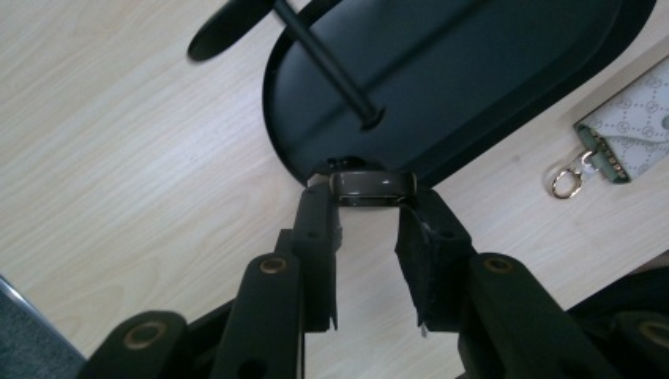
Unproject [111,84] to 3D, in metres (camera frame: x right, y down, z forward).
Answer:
(-0.167, -0.079, 0.254)

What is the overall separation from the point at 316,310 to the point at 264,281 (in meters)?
0.018

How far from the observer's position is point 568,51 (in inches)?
10.22

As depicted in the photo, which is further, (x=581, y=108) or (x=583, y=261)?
(x=583, y=261)

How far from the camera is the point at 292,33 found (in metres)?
0.246

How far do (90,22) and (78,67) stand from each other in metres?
0.033

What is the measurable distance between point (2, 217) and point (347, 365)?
314 mm

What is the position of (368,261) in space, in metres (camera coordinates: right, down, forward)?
(0.029, 0.061, 0.293)

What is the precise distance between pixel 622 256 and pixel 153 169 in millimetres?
406

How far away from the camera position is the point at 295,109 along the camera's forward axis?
0.261m

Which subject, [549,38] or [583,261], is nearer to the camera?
[549,38]

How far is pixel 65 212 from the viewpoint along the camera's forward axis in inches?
10.76

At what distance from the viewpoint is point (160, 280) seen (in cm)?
28.9

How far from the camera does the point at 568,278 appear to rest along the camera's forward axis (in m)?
0.304

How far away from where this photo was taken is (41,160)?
0.865ft

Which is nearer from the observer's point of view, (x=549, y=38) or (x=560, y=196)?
(x=549, y=38)

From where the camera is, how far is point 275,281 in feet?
0.217
